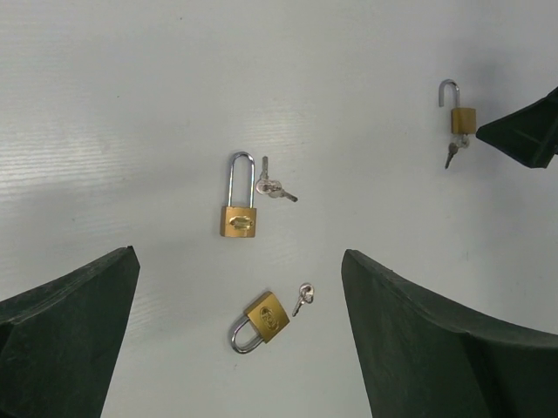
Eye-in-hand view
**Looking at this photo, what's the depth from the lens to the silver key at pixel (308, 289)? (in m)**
Roughly 0.372 m from the viewpoint.

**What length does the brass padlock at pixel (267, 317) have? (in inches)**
2.2 in.

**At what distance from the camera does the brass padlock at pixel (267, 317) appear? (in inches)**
13.4 in, roughly.

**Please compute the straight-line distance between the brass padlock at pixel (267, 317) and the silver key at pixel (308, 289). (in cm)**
roughly 5.6 cm

